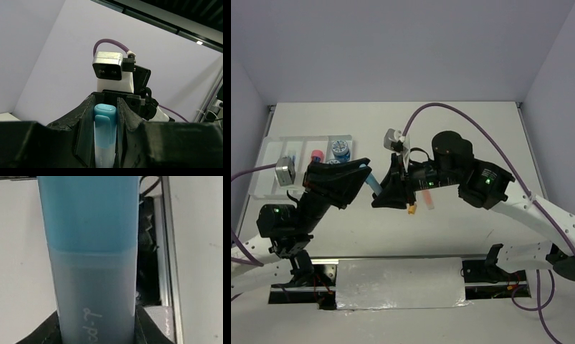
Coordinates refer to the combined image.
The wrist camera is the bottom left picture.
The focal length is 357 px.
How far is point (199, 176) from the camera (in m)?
0.612
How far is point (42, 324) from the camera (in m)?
0.115
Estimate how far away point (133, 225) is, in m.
0.094
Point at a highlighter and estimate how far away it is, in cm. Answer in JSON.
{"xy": [84, 187], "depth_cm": 8.5}
